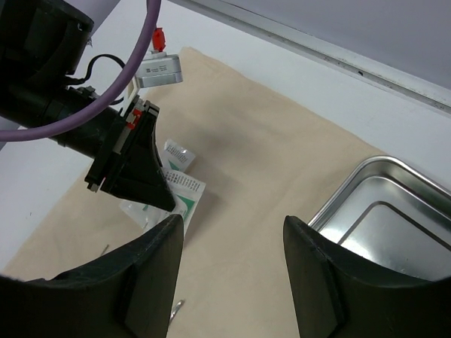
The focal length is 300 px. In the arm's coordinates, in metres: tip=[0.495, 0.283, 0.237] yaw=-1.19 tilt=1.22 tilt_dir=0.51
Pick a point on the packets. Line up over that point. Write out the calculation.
Packets: at (178, 189)
Where the gripper would land: (292, 253)
Error right in the image ~ -0.119 m
Error up in the image ~ 0.071 m
Image right, in the arm's axes = (cos(yaw), sin(yaw)) = (cos(-1.19), sin(-1.19)) = (0.372, -0.928)
Image up, in the arm's axes = (-sin(yaw), cos(yaw)) = (0.928, 0.372)
Move = error right * image right + error up * image up = -0.119 * (0.372, -0.928) + 0.071 * (0.928, 0.372) = (0.022, 0.137) m
Target = tip + move = (0.495, 0.283) + (0.022, 0.137) = (0.517, 0.420) m
Length of the move = sqrt(0.022**2 + 0.137**2) = 0.139 m
Lined up before the move (within 0.02 m)? 0.139 >= 0.02, so no
